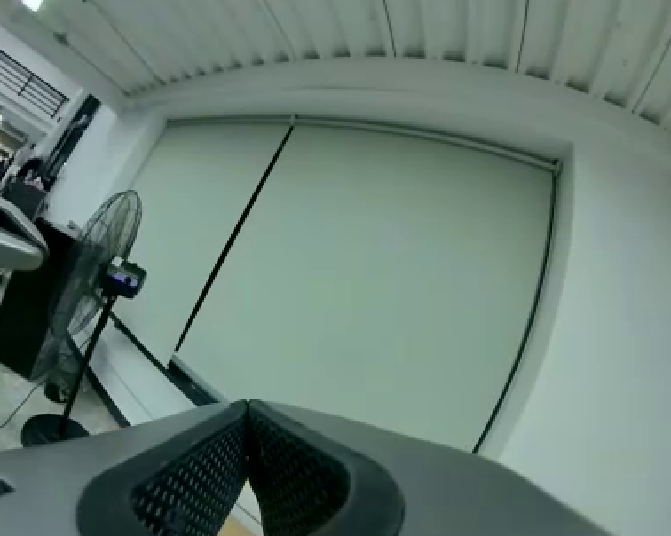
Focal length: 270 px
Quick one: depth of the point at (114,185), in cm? 210.9 centimetres
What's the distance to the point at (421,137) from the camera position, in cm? 160.9 centimetres
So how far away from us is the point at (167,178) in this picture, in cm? 209.8 centimetres
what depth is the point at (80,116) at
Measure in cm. 410.7 centimetres
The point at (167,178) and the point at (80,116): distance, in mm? 5736 millimetres
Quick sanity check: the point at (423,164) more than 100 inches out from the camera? No
